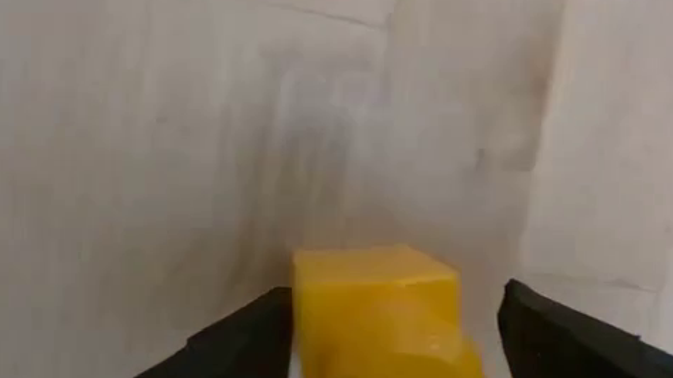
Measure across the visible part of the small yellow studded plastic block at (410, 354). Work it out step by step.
Physical span ≈ 3.3 cm
Edges: (302, 363), (474, 349)
Span in the image = √((474 − 302)² + (363 − 349)²) = 173 px
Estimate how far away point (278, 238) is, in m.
0.12
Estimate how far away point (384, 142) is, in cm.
11.7
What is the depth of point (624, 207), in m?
0.13
